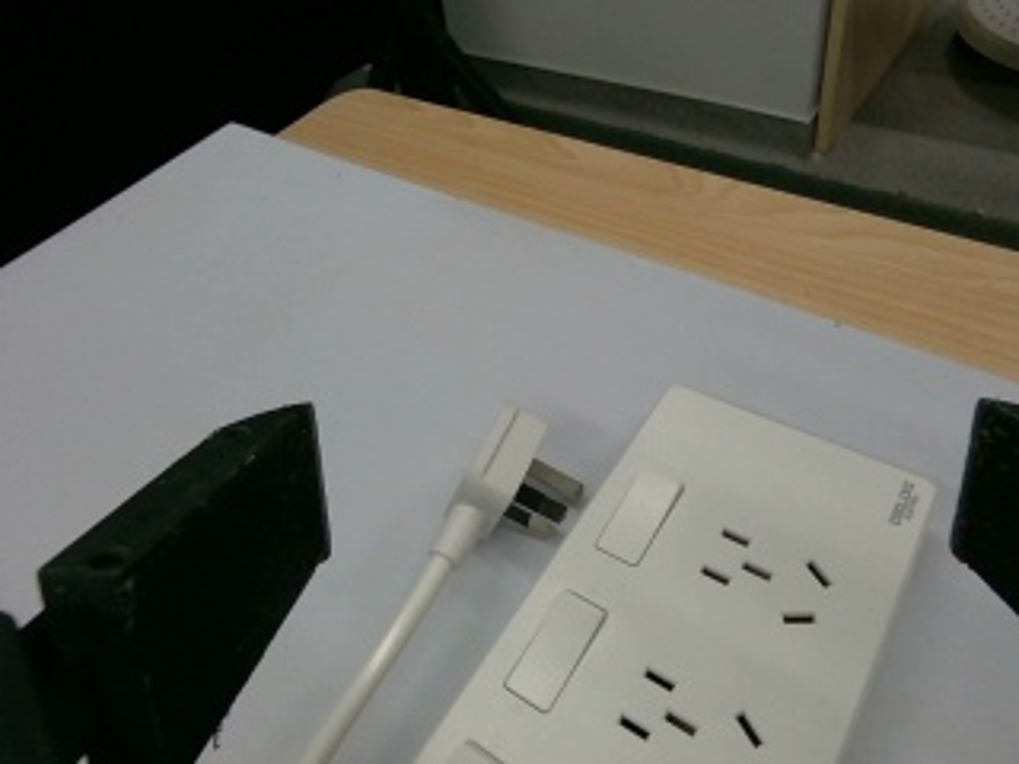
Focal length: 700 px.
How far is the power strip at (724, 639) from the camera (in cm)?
17.4
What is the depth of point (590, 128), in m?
1.55
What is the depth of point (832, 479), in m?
0.20
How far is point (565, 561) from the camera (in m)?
0.19
